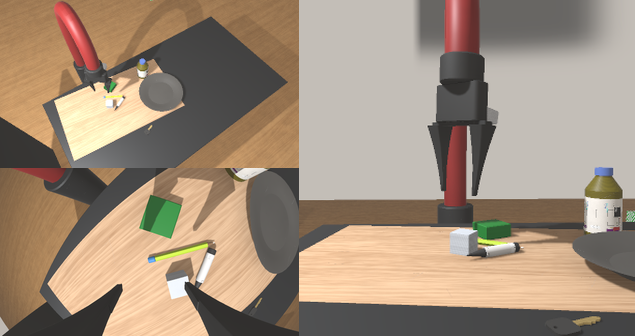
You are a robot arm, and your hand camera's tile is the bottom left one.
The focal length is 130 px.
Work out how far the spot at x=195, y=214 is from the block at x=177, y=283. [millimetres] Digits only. 115
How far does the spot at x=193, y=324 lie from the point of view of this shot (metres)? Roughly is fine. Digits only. 0.23
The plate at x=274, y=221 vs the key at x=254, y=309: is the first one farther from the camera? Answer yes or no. No
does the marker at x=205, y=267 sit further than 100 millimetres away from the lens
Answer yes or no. Yes
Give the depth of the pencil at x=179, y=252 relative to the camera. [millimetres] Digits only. 194
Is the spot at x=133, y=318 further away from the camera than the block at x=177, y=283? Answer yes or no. Yes
